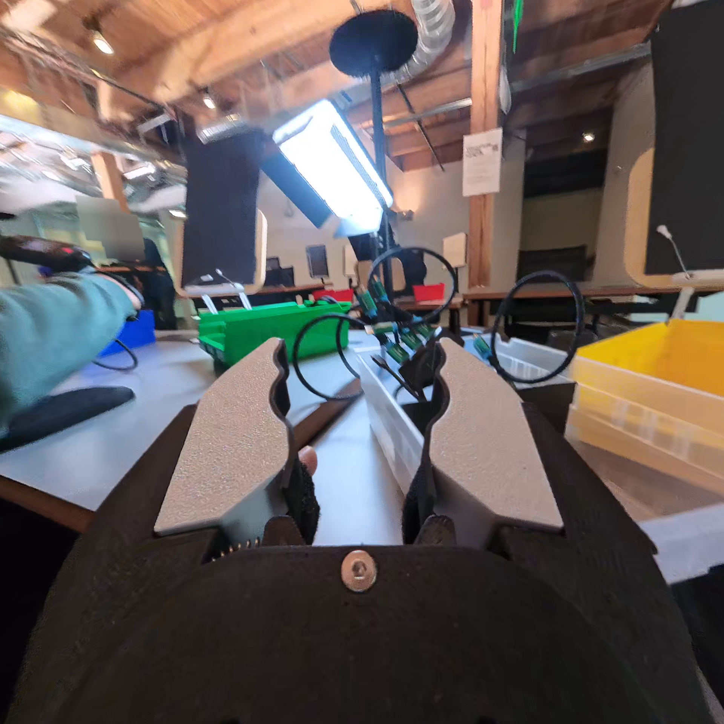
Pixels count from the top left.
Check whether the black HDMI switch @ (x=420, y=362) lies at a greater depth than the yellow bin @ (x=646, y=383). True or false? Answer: True.
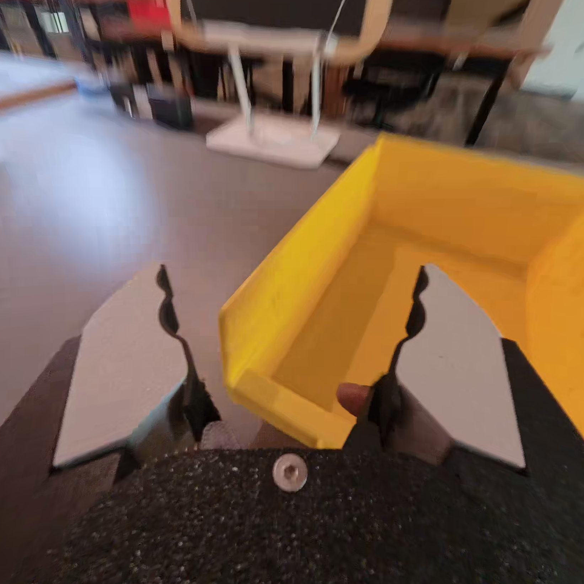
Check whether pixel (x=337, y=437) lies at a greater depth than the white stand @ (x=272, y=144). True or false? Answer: False.
